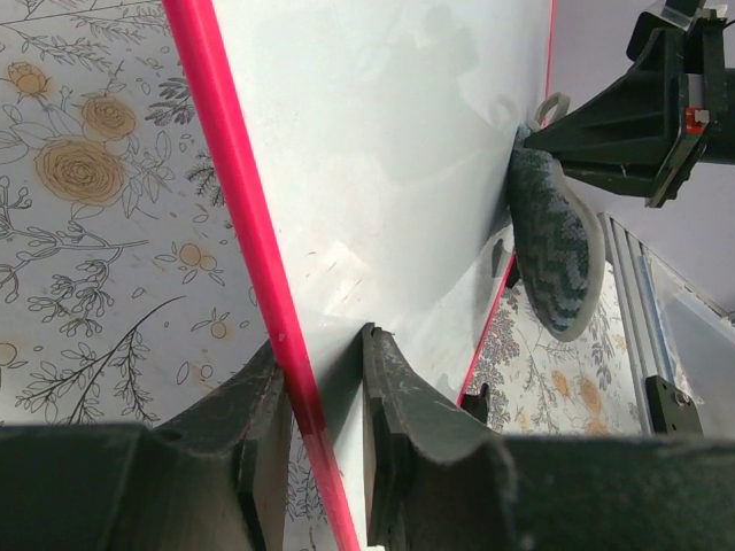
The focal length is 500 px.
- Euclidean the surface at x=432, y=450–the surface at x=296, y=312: 5 cm
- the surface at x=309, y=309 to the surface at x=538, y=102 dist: 35 cm
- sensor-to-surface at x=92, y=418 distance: 19 cm
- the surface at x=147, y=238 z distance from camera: 24 cm
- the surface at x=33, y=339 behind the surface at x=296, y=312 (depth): 8 cm
